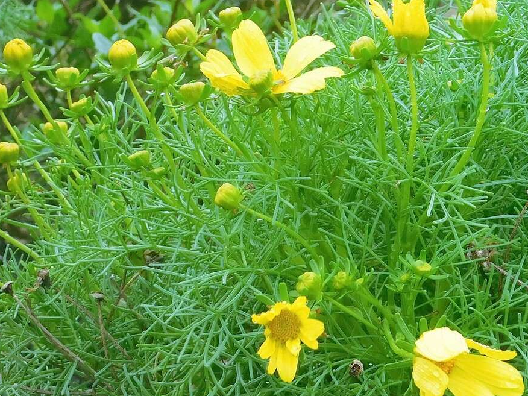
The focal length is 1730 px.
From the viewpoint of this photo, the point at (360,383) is 29.3 in away.
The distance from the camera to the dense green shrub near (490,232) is 29.7 in.
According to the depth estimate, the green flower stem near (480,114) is 28.7 in from the camera.
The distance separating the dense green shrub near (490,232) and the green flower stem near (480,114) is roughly 2.2 in.
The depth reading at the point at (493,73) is 31.5 in.
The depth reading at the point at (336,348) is 29.4 in.
